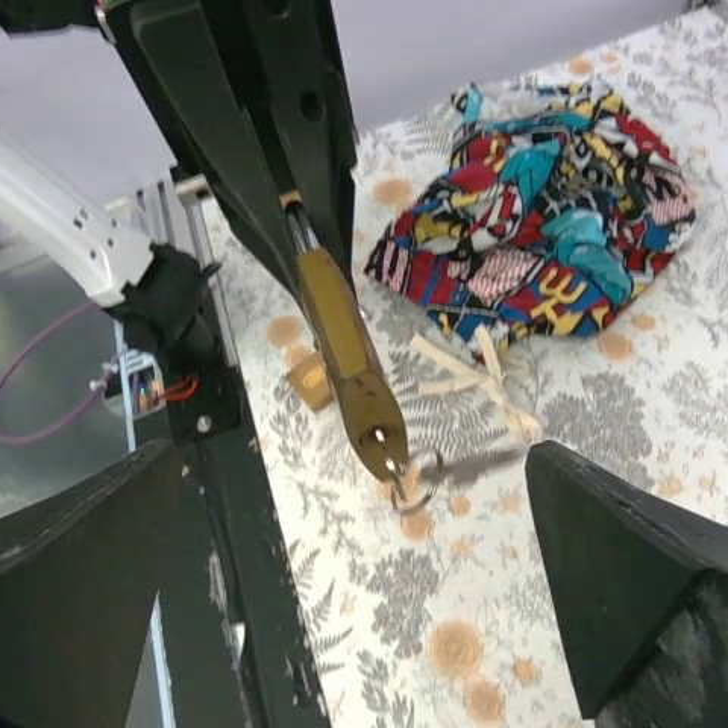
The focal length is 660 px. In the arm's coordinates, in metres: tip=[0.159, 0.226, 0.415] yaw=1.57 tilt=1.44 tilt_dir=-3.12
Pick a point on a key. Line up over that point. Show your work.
Key: pixel (390, 451)
Spot straight below the gripper: (473, 681)
Gap right in the image ~ 0.001 m
Gap up in the image ~ 0.022 m
Image right, in the arm's axes = (cos(yaw), sin(yaw)) = (cos(1.57), sin(1.57)) = (0.001, 1.000)
Image up, in the arm's axes = (-sin(yaw), cos(yaw)) = (-1.000, 0.001)
Move = gap right * image right + gap up * image up = 0.001 * (0.001, 1.000) + 0.022 * (-1.000, 0.001) = (-0.022, 0.001) m
Goal = tip + move = (0.159, 0.226) + (-0.022, 0.001) = (0.137, 0.227) m
Length of the move = sqrt((-0.022)**2 + 0.001**2) = 0.022 m
Lined up to begin with (within 0.02 m)? 0.022 >= 0.02, so no
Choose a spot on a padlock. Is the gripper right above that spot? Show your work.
Padlock: pixel (346, 357)
Spot straight below the gripper: (473, 681)
Gap right in the image ~ -0.005 m
Gap up in the image ~ 0.034 m
Image right, in the arm's axes = (cos(yaw), sin(yaw)) = (cos(1.57), sin(1.57)) = (0.001, 1.000)
Image up, in the arm's axes = (-sin(yaw), cos(yaw)) = (-1.000, 0.001)
Move = gap right * image right + gap up * image up = -0.005 * (0.001, 1.000) + 0.034 * (-1.000, 0.001) = (-0.034, -0.005) m
Goal = tip + move = (0.159, 0.226) + (-0.034, -0.005) = (0.125, 0.221) m
Length of the move = sqrt((-0.034)**2 + (-0.005)**2) = 0.034 m
Lined up (within 0.02 m)? 0.034 >= 0.02, so no
